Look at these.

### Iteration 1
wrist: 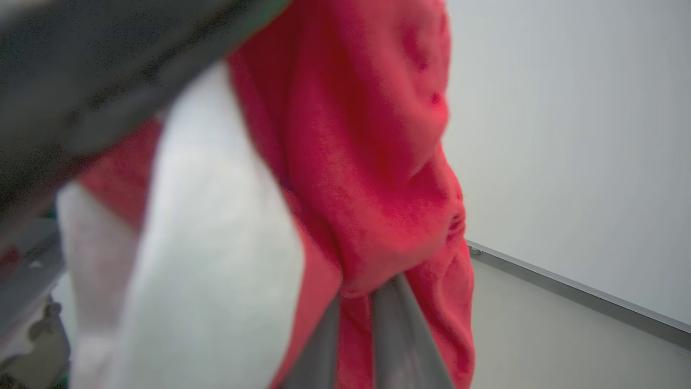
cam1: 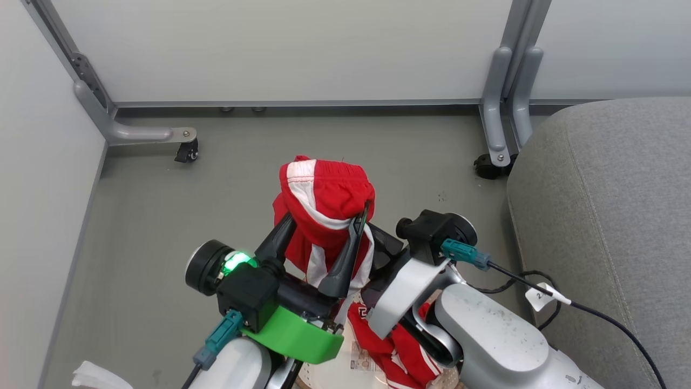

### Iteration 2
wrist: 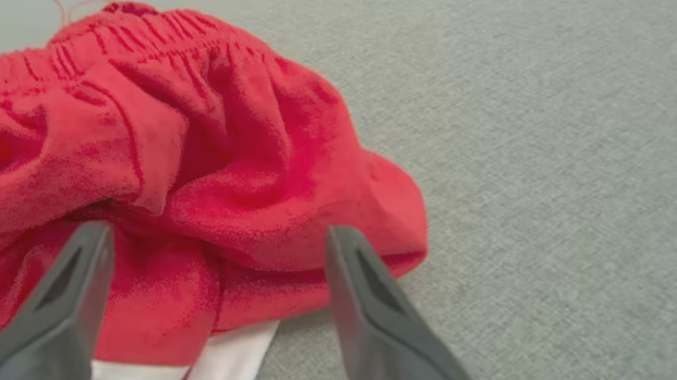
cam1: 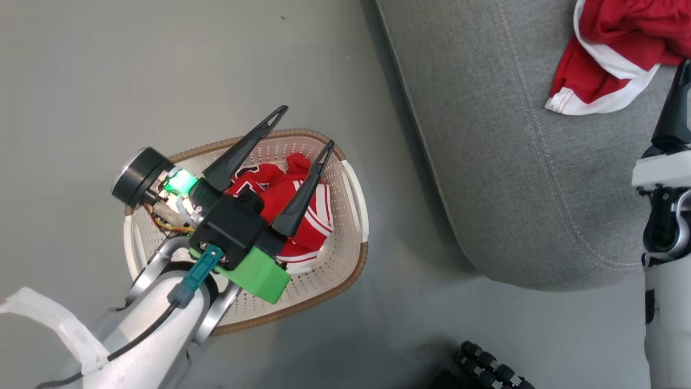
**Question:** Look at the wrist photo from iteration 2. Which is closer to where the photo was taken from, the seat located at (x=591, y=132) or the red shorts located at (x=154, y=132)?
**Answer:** The red shorts

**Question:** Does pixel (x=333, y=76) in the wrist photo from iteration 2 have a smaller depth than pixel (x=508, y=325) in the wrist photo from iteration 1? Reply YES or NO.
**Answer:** YES

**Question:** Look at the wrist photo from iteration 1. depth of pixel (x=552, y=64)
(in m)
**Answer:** 0.520 m

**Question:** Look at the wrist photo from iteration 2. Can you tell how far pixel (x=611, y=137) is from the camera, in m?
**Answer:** 0.262 m

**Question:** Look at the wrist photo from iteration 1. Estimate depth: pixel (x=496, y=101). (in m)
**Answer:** 0.620 m

